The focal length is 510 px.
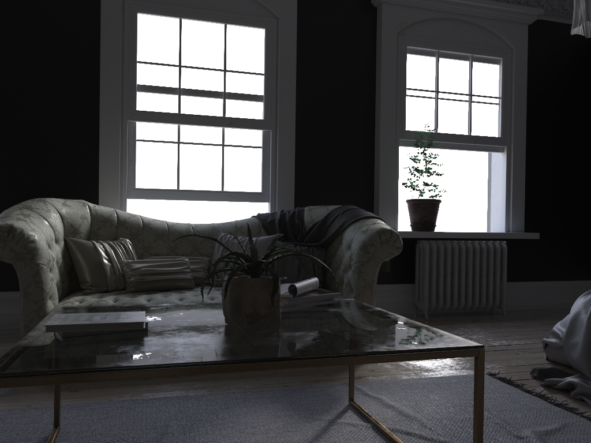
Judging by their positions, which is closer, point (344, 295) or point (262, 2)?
point (344, 295)

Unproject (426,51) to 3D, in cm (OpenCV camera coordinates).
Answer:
(143, -198, 559)

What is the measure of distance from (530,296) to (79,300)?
5.04m

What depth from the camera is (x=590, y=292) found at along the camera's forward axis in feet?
11.6

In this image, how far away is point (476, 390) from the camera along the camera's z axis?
1665mm

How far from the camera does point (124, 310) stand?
223 centimetres

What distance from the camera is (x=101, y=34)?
182 inches

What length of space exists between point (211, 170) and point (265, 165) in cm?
54

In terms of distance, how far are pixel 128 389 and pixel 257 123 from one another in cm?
296

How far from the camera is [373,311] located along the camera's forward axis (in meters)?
2.29

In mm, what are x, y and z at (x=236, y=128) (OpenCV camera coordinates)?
(-578, -1015, 5047)

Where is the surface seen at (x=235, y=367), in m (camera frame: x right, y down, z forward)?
(-0.17, 0.38, 1.43)

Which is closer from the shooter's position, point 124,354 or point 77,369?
point 77,369

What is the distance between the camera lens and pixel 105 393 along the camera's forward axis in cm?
284

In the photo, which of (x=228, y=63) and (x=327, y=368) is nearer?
(x=327, y=368)

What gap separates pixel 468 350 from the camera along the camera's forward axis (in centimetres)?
164

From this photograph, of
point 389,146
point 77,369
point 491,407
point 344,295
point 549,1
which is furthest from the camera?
point 549,1

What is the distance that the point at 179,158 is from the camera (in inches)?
194

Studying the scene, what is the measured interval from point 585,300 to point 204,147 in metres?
3.48

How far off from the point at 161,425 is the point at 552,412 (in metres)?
1.96

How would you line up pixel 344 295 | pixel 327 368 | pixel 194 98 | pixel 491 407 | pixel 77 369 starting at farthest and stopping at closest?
pixel 194 98 → pixel 344 295 → pixel 327 368 → pixel 491 407 → pixel 77 369

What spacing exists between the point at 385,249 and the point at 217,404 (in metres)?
1.69

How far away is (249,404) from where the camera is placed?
2.68m
